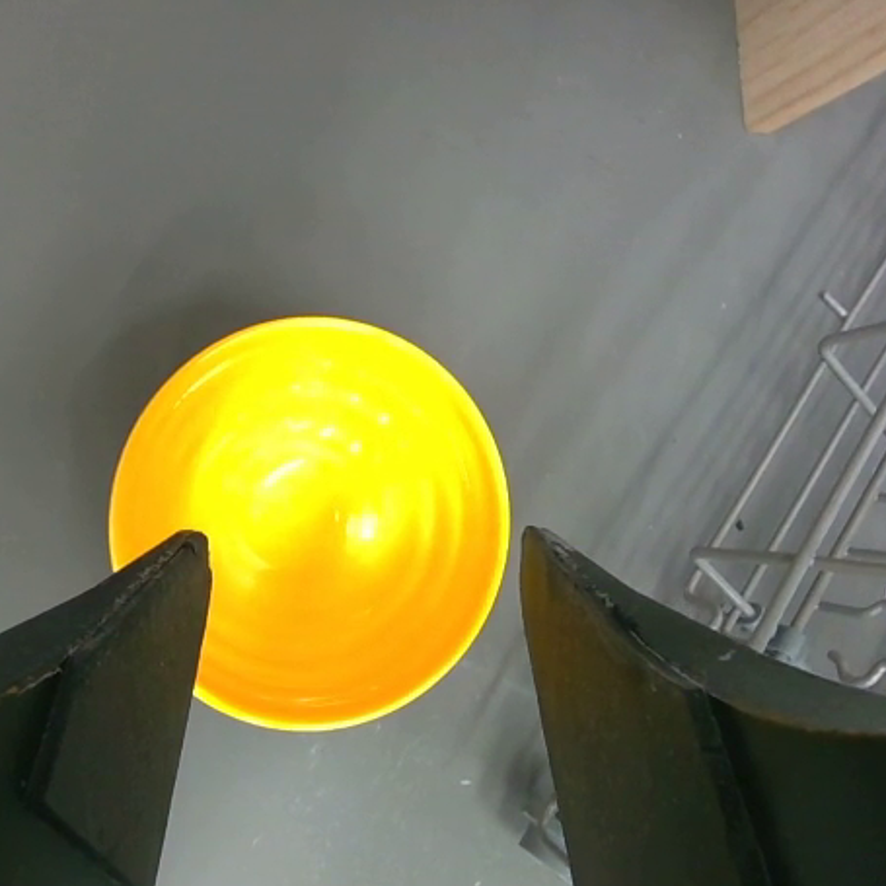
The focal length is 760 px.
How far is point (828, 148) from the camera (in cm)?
37.2
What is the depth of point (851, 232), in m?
0.373
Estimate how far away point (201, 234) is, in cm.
27.6
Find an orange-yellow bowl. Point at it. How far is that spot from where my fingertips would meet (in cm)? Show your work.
Where the fingertips would meet: pixel (361, 547), depth ≈ 14.9 cm
Orange-yellow bowl: pixel (335, 466), depth ≈ 26.5 cm
Forward = object depth - fingertip depth = 26.5 - 14.9 = 11.6 cm
Right of the fingertips ≈ -0.8 cm
Down from the fingertips ≈ -1.3 cm
Distance = sqrt(forward^2 + right^2 + down^2) = sqrt(11.6^2 + (-0.8)^2 + (-1.3)^2) = 11.7 cm
